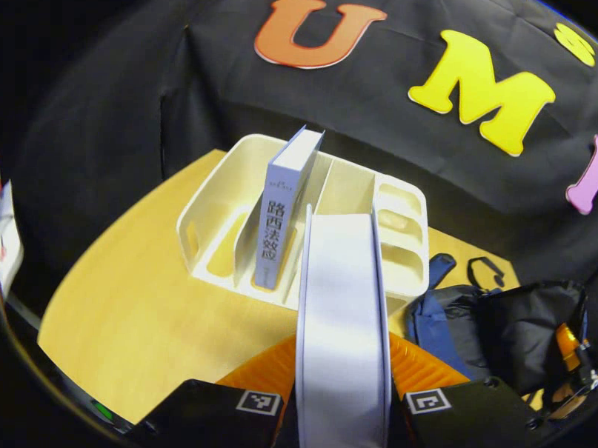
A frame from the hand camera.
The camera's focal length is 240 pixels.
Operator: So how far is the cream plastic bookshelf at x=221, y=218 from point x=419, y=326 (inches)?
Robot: 16.9 in
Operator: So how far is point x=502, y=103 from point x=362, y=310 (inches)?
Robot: 26.6 in
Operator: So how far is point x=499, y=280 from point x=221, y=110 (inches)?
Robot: 41.2 in
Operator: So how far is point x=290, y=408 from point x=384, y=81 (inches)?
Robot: 26.1 in
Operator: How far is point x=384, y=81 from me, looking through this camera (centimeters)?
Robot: 46.1 cm
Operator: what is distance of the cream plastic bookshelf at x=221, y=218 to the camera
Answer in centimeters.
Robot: 43.7 cm
